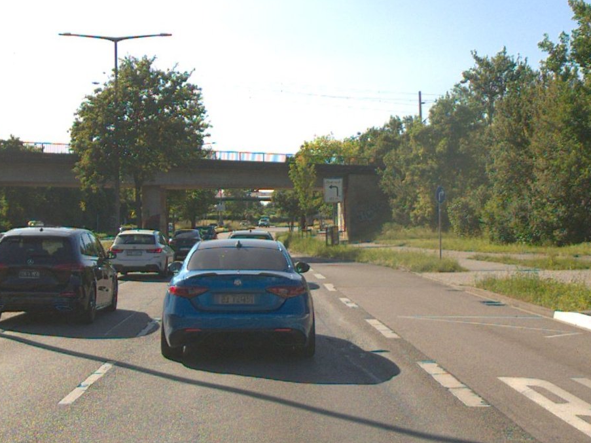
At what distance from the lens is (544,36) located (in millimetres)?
42441

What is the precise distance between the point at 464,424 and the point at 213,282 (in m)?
4.02

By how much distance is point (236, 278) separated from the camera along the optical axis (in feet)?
39.0

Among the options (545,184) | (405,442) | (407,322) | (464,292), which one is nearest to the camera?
(405,442)

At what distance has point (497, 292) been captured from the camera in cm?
2512

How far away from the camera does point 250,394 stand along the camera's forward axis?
403 inches

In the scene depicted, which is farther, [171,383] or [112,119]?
[112,119]

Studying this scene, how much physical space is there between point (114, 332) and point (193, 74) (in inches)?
1861

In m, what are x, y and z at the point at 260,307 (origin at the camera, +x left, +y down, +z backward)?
(0.39, 0.92, -11.92)

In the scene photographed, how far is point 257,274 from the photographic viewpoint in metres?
12.1

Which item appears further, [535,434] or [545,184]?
[545,184]

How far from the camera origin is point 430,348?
14.3 metres

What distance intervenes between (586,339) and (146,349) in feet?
21.4

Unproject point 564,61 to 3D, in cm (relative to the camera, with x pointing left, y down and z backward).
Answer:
(-1093, -619, -4300)

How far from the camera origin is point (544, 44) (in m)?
42.8

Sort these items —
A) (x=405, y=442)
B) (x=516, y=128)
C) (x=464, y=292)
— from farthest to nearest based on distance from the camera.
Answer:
1. (x=516, y=128)
2. (x=464, y=292)
3. (x=405, y=442)

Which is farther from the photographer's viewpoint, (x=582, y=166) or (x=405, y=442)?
(x=582, y=166)

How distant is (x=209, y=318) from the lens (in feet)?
38.8

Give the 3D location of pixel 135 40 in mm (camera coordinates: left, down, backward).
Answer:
(9197, -9881, -60617)

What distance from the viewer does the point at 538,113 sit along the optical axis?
46037mm

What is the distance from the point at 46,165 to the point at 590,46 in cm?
3962

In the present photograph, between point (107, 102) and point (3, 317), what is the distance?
46.2m

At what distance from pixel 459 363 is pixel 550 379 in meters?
1.58
